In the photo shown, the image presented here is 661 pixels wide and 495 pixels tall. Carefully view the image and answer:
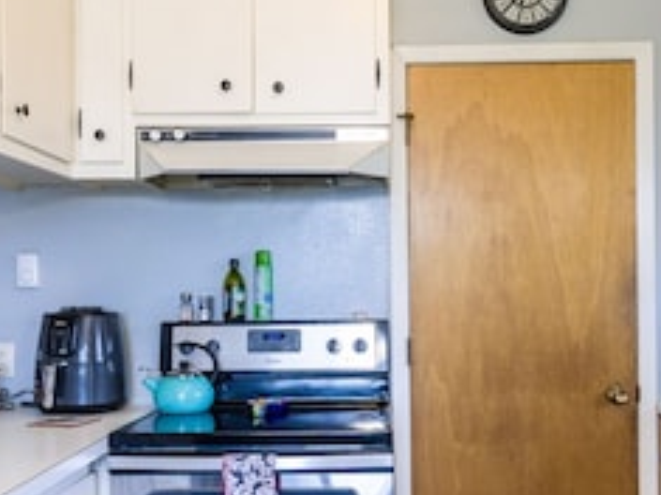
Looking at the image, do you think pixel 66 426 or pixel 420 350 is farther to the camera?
pixel 420 350

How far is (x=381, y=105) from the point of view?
89.7 inches

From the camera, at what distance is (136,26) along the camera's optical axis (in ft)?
7.73

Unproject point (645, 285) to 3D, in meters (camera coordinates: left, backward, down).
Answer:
(-1.06, -2.54, 0.13)

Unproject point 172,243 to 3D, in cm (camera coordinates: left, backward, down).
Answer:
(53, -260, -1)

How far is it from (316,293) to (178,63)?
85 centimetres

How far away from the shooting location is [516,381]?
2532 millimetres

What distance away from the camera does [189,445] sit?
6.28 ft

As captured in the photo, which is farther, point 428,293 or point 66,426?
point 428,293

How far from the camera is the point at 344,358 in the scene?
246 centimetres

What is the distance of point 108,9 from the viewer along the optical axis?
93.3 inches

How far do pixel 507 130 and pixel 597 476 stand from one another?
120cm

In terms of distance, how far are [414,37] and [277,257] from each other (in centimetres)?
88

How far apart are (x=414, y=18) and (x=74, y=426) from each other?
1699 millimetres

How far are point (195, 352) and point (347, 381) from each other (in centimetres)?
50

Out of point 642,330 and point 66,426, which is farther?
point 642,330

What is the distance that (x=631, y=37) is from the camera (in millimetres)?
2621

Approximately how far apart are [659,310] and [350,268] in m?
1.05

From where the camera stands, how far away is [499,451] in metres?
2.51

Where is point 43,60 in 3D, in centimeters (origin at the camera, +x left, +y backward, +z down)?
(79, -219, -51)

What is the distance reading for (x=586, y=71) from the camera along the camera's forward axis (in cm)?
260
